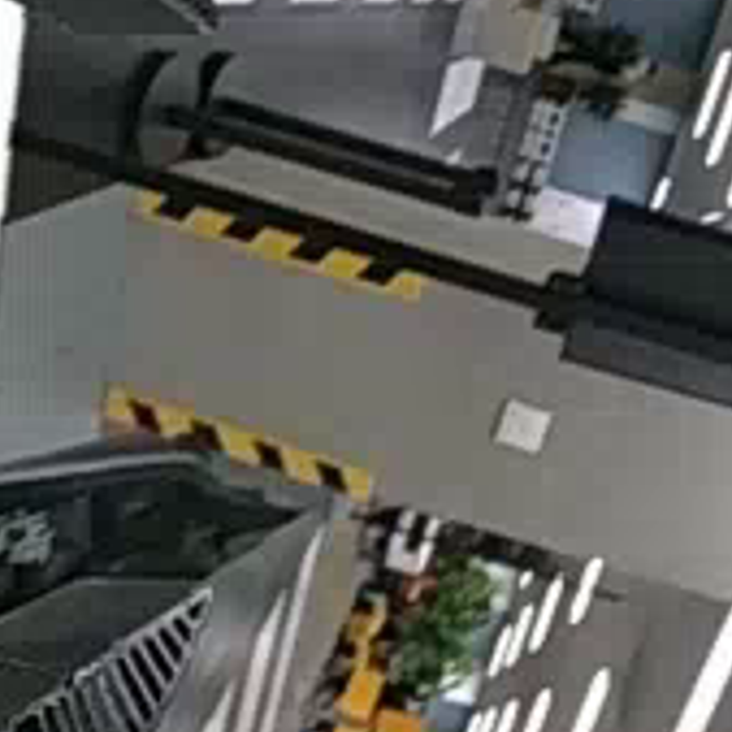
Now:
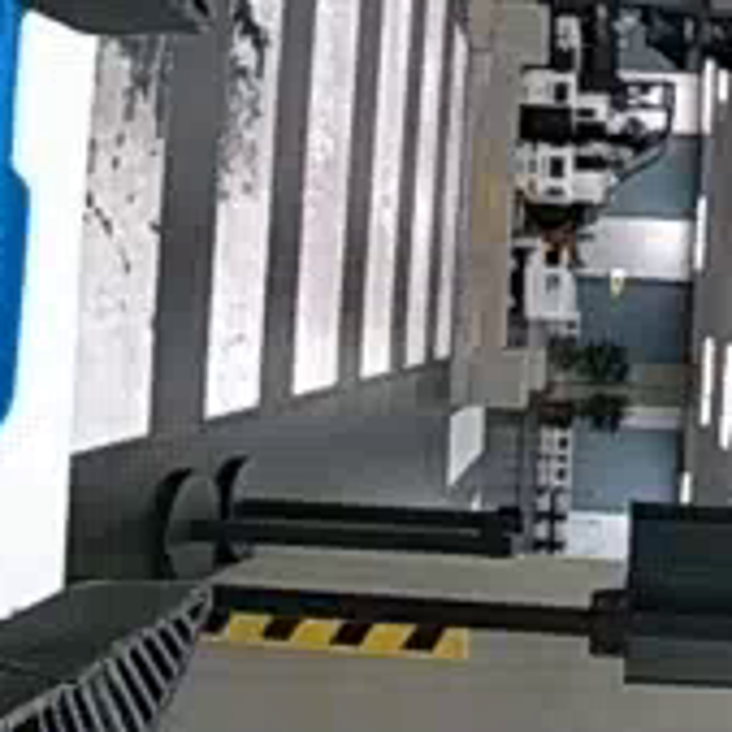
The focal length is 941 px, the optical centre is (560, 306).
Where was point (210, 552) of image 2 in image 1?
[182, 140]
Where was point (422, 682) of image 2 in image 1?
[369, 310]
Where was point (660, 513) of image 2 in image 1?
[635, 213]
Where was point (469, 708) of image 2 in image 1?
[409, 344]
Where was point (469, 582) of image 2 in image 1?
[433, 232]
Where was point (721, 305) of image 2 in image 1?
out of view
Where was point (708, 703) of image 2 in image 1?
[628, 393]
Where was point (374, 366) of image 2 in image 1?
out of view
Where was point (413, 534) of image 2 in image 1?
[387, 173]
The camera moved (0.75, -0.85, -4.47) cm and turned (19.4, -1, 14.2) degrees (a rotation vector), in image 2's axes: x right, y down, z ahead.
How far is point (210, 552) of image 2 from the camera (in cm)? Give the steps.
Match in image 1: (182, 140)
Lens distortion: small
With the camera's turn undone = (182, 140) rotated by (-19.4, 1, -14.2) degrees = (206, 556)
Parallax in x = 206 - 210 = -4 px, too small to triangulate
Depth: about 244.5 cm
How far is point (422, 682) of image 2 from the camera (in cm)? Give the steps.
Match in image 1: (369, 310)
Lens distortion: small
With the camera's turn undone = (369, 310) rotated by (-19.4, 1, -14.2) degrees = (422, 688)
Parallax in y = 688 - 682 = 6 px, too small to triangulate
Depth: about 232.6 cm
